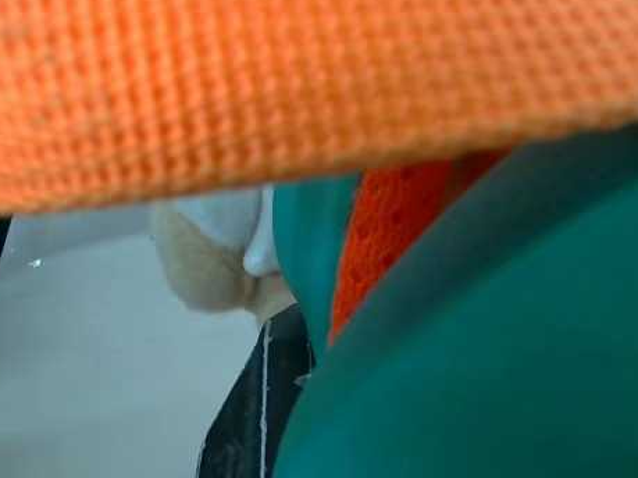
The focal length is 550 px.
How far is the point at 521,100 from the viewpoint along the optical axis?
0.044 m

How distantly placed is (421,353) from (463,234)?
0.013 metres

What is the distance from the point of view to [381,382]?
0.185 ft

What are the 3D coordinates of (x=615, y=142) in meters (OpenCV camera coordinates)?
(0.025, -0.008, 0.048)

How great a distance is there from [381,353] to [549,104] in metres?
0.028

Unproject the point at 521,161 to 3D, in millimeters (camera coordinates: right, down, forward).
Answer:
(19, -7, 53)

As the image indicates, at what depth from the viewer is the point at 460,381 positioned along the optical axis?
0.054m

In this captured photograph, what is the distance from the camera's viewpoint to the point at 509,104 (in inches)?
1.72

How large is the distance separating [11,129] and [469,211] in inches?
1.65

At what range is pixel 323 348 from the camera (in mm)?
74

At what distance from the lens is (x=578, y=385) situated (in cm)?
5.1

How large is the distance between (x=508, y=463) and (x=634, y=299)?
0.065 feet

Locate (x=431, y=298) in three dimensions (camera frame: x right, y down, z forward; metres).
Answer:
(0.011, 0.006, 0.055)

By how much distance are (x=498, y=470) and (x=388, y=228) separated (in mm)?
28

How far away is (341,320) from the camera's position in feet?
0.222

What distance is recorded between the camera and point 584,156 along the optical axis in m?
0.049

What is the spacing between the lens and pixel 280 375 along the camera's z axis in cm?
7.4
